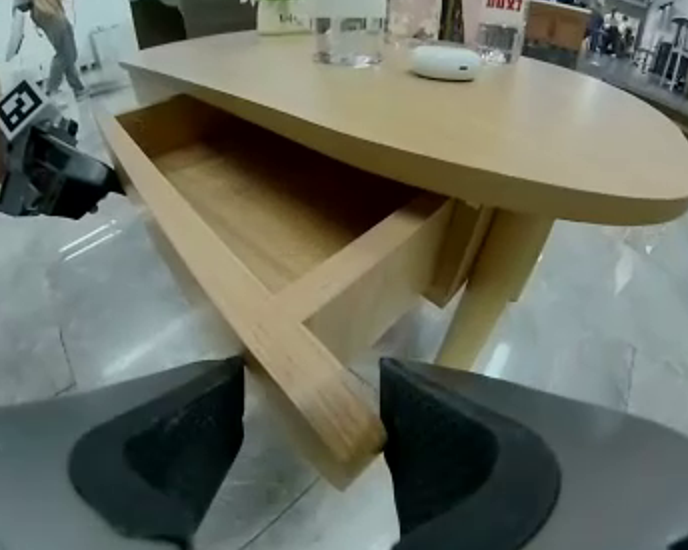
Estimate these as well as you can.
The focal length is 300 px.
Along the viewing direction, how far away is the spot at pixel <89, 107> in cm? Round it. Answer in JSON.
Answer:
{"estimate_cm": 175}
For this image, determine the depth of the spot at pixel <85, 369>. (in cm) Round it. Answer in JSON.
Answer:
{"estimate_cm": 47}
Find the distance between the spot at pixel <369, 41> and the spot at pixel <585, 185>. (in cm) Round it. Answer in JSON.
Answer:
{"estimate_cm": 24}
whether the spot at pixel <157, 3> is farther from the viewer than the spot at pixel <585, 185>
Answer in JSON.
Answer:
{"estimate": true}
